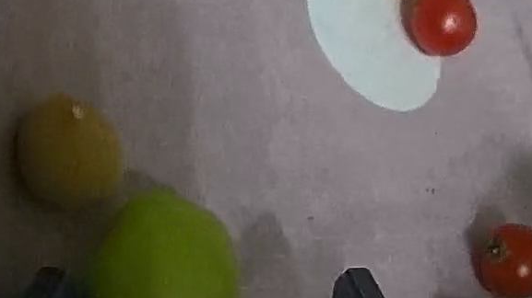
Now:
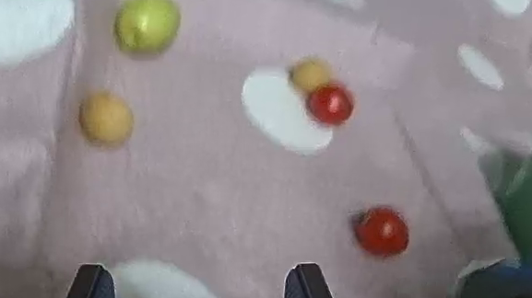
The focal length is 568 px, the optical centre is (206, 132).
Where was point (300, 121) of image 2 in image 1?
[397, 50]
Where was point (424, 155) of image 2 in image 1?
out of view
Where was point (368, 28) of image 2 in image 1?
out of view
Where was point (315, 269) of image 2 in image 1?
on the gripper
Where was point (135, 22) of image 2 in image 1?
out of view
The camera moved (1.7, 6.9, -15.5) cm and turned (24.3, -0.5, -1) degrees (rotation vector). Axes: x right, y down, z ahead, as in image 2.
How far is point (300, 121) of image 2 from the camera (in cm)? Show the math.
Match in image 1: (397, 50)
Lens distortion: too large to triangulate
Estimated depth ≈ 36.7 cm
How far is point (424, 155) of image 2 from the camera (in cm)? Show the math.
Match in image 1: out of view, so can't triangulate
Estimated depth ≈ 37.1 cm
